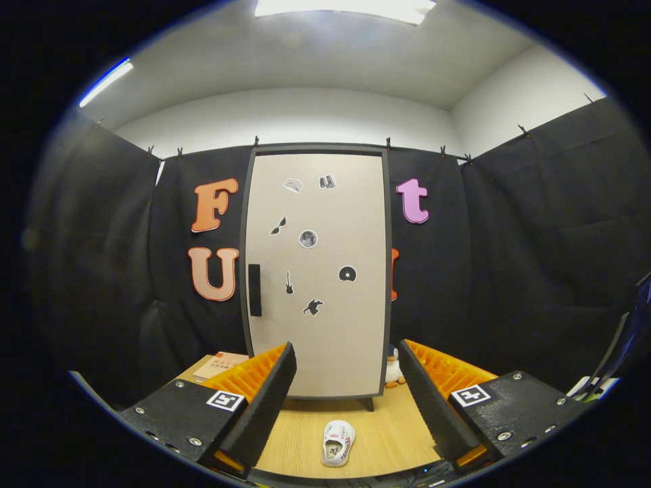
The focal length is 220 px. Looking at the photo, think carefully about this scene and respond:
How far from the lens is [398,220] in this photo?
1143 millimetres

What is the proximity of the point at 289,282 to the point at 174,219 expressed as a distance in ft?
3.291

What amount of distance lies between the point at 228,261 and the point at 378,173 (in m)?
0.855

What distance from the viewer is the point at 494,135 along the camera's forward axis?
1.240 m

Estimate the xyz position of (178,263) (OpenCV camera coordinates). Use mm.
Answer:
(-831, 117, 1052)

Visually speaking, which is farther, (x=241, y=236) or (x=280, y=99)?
(x=280, y=99)

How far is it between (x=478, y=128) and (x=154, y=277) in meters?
2.791

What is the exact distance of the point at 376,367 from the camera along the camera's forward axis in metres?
0.502

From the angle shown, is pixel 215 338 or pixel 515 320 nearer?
pixel 515 320

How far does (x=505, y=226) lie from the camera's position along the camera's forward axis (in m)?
0.891

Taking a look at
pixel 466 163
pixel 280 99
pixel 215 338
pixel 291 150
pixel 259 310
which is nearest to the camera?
pixel 259 310

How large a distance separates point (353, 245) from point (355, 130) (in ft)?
4.741

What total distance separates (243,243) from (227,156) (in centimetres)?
94.1

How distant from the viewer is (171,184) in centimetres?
109.3

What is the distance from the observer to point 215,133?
133.6cm

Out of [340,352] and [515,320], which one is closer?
[340,352]

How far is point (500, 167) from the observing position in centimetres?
91.0

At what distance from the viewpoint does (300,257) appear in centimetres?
52.8

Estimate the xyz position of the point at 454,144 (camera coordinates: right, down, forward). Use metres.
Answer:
(1.174, -1.087, 1.620)

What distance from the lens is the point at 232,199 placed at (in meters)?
1.097

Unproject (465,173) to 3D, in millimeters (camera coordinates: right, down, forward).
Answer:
(908, -552, 1186)

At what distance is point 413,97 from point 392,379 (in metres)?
2.686

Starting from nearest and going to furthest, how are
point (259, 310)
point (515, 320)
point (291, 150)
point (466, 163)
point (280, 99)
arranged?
1. point (259, 310)
2. point (291, 150)
3. point (515, 320)
4. point (466, 163)
5. point (280, 99)
